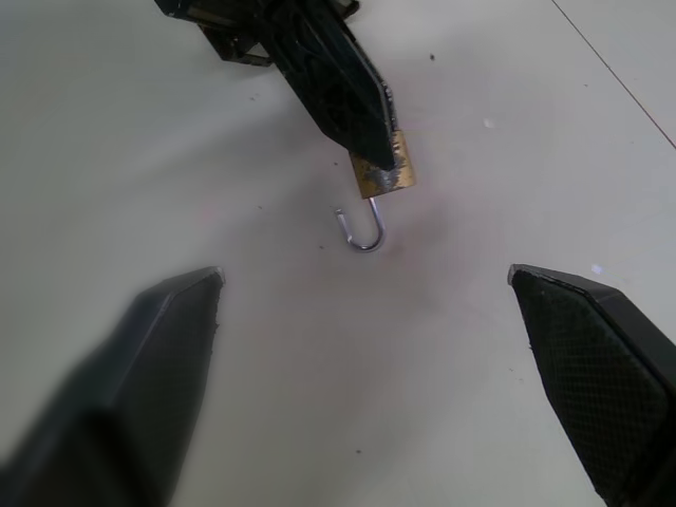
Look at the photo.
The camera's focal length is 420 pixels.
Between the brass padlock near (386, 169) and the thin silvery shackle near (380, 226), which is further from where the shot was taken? The thin silvery shackle
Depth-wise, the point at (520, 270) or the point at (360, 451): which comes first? The point at (520, 270)
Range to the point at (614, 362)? 66 millimeters
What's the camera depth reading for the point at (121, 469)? 61 millimeters
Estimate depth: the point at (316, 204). 187 millimeters
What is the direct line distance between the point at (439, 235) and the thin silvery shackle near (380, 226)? 27 millimeters
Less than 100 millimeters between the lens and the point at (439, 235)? No
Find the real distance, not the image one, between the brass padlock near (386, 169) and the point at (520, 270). 64 millimeters
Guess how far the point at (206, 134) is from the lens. 193 millimeters
